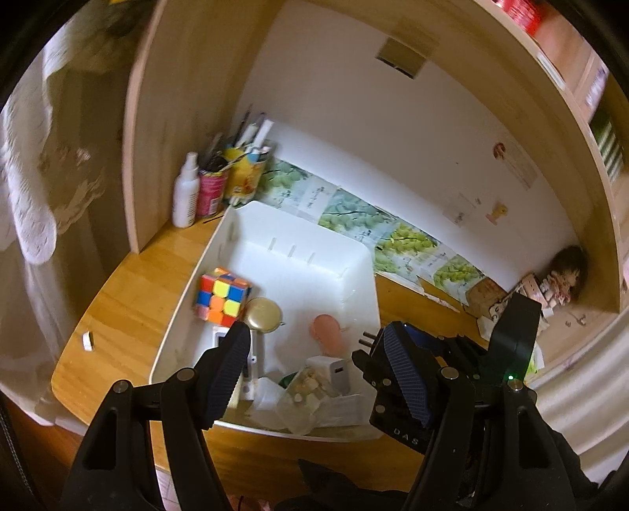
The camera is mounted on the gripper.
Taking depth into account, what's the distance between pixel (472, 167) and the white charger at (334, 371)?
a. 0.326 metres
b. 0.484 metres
b. 0.484 metres
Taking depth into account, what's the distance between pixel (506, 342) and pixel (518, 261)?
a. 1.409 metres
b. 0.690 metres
b. 0.690 metres
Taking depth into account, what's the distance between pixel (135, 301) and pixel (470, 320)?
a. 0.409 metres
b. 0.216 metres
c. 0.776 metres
c. 0.776 metres
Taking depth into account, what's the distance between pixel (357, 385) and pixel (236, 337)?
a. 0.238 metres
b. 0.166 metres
a. 0.238 metres
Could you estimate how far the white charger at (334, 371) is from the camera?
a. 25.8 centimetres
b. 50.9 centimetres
a. 25.8 centimetres
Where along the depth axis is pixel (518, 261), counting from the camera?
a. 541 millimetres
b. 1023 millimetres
a. 541 millimetres
